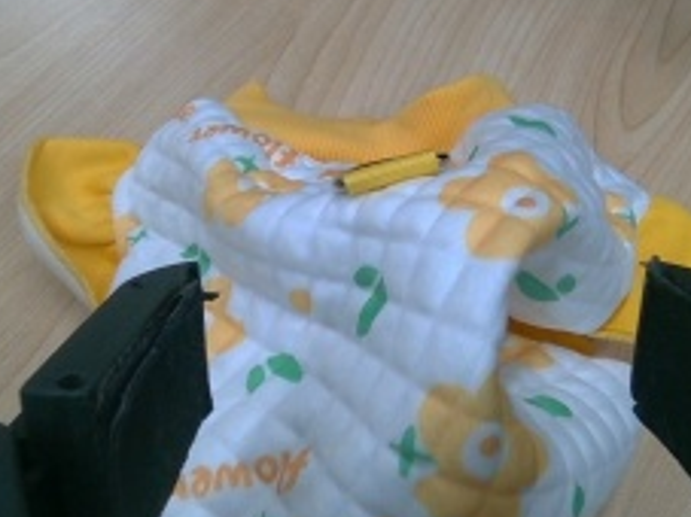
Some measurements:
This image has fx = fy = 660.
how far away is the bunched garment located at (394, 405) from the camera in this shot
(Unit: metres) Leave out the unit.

0.115

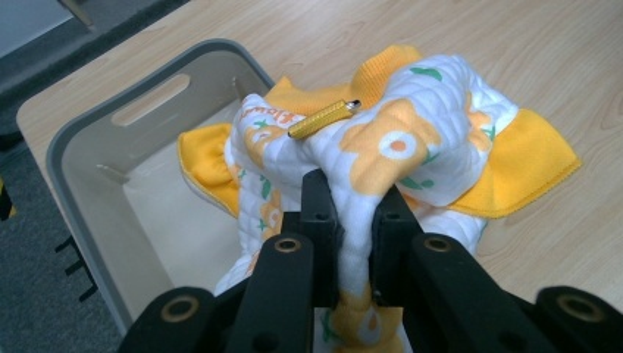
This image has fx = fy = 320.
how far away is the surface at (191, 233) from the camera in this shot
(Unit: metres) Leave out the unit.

0.322

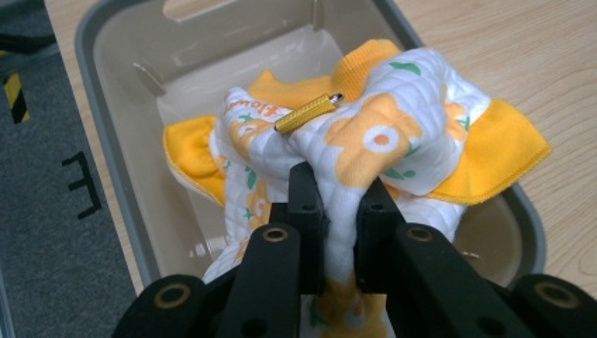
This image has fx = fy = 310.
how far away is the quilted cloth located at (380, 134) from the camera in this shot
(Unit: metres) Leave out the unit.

0.086

